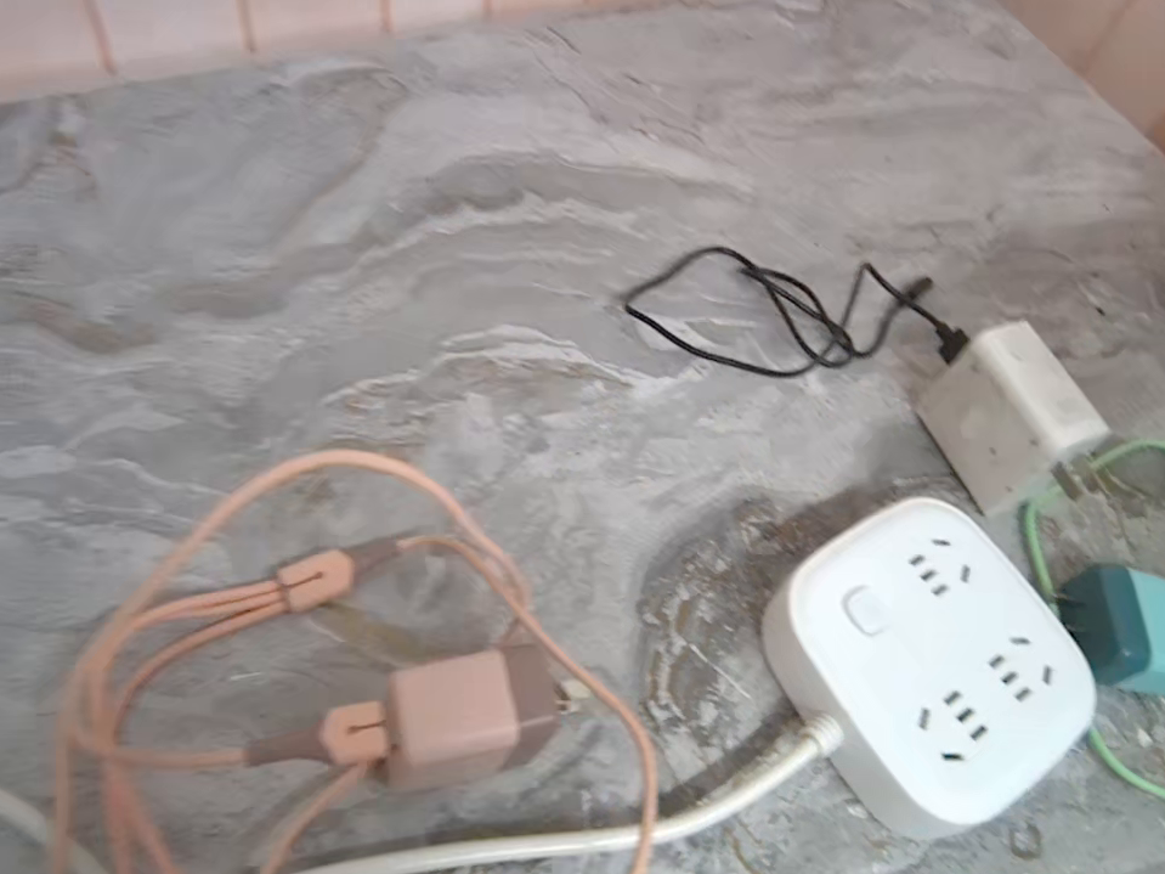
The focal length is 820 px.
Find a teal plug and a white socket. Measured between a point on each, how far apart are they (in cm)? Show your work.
Teal plug: at (1146, 629), depth ~ 31.5 cm
White socket: at (931, 659), depth ~ 28.5 cm
Offset in the image plane ~ 9.5 cm
Depth offset = 31.5 - 28.5 = 3.0 cm
Straight-line distance = sqrt(offset in the image plane**2 + depth offset**2) = sqrt(9.5**2 + 3.0**2) = 10.0 cm
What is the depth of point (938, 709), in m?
0.275
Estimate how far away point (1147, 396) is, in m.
0.426
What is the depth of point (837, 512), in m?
0.347
